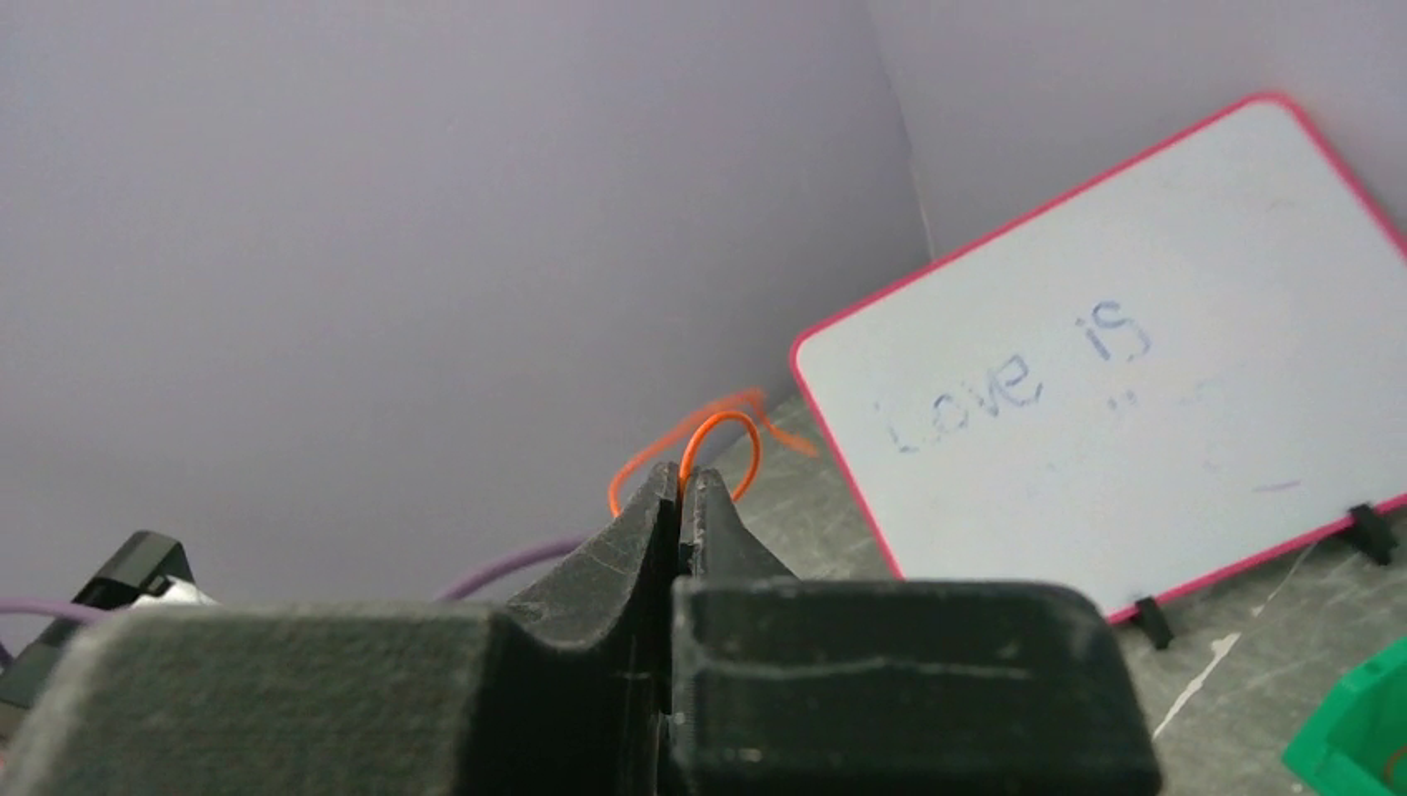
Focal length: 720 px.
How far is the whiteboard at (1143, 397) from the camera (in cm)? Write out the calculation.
True size ≈ 29.7 cm
Edge pixels: (1043, 207), (1235, 571)
Size in pixels = √((1235 − 1043)² + (571 − 207)²) = 412 px
Depth = focal length × true size ÷ size in pixels = 720 × 29.7 ÷ 412 = 51.9 cm
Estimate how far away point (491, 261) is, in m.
0.66
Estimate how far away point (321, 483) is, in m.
0.64
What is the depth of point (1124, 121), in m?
0.64
